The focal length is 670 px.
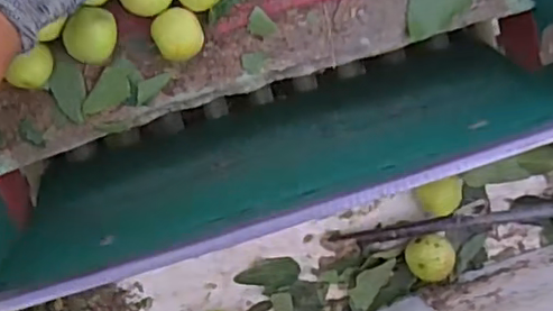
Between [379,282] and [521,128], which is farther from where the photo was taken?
[379,282]

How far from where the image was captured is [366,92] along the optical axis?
0.532 metres

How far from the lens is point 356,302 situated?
1.584ft

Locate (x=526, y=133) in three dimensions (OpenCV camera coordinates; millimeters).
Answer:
(139, -14, 386)

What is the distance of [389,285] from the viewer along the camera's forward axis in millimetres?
482

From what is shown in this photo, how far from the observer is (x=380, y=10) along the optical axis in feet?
1.459

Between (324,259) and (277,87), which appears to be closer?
(324,259)

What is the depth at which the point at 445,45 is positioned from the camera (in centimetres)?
56.2

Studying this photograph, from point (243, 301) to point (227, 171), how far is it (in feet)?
0.296

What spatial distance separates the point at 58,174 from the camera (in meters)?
0.536

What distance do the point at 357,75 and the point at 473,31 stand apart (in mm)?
107

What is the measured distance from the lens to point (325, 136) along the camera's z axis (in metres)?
0.486

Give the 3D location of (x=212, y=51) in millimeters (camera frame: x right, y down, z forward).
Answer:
(-42, -68, 434)

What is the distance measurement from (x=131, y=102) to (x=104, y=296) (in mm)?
135

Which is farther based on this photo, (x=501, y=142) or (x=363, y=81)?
(x=363, y=81)

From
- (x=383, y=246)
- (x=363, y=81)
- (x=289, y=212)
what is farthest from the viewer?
(x=363, y=81)

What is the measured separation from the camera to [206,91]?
17.52 inches

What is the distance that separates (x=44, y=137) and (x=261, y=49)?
0.154 metres

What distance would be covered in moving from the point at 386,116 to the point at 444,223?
8.5 centimetres

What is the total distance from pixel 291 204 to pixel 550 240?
0.706 ft

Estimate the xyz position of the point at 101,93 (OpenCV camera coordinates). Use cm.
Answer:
(-11.4, -4.0, 43.1)

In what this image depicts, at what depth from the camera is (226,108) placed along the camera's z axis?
54.4 centimetres

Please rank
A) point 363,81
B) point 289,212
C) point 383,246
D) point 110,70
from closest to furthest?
point 289,212, point 110,70, point 383,246, point 363,81
